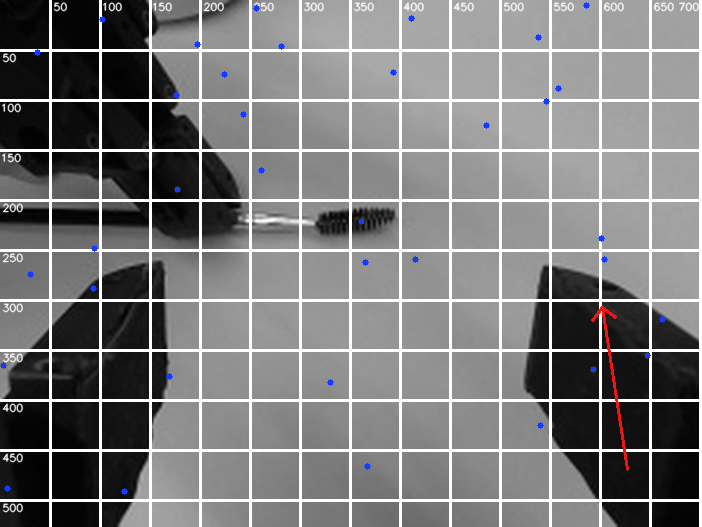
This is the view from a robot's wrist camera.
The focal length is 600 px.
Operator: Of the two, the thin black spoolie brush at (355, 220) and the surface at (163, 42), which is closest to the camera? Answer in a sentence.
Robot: Out of the thin black spoolie brush at (355, 220) and the surface at (163, 42), closest to the camera is the thin black spoolie brush at (355, 220).
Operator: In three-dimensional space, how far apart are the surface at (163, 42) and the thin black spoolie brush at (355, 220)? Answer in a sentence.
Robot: A straight line from the surface at (163, 42) to the thin black spoolie brush at (355, 220) would be 14.7 cm long.
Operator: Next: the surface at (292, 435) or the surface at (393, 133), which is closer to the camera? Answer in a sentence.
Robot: Of the surface at (292, 435) and the surface at (393, 133), the shallower in depth is the surface at (292, 435).
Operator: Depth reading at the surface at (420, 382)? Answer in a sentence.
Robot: The depth of the surface at (420, 382) is 17.3 cm.
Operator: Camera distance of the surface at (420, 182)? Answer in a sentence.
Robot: Relative to the camera, the surface at (420, 182) sits at a depth of 21.7 cm.
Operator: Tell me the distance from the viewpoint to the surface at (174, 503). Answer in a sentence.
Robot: The distance from the camera to the surface at (174, 503) is 15.5 cm.
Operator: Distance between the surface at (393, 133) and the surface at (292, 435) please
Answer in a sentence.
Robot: The straight-line distance between the surface at (393, 133) and the surface at (292, 435) is 12.3 cm.
